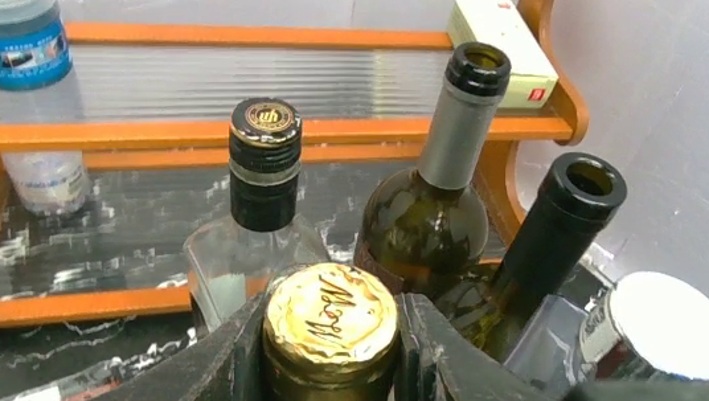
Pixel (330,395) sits 0.109 meters from the camera.
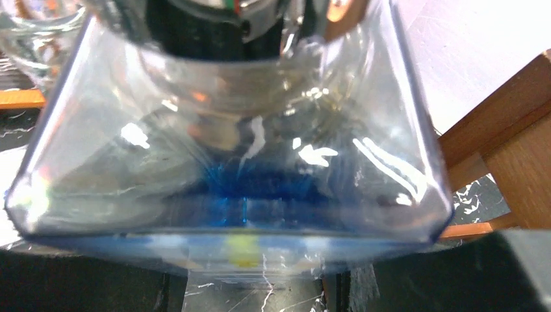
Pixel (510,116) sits 0.098 meters from the camera.
